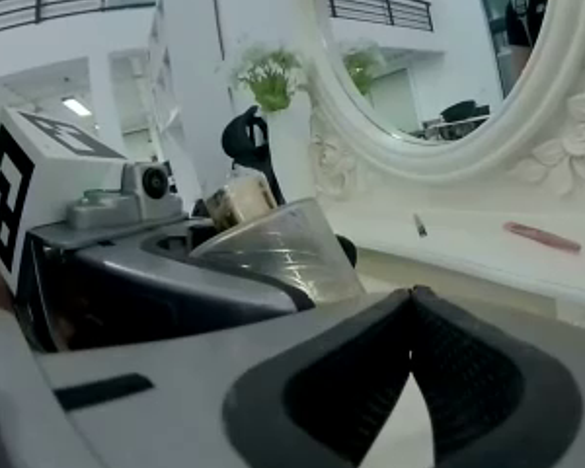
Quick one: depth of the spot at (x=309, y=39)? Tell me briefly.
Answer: Close to 49 centimeters.
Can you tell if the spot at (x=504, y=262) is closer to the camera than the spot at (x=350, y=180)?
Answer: Yes.
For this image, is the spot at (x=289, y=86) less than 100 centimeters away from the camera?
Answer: Yes.
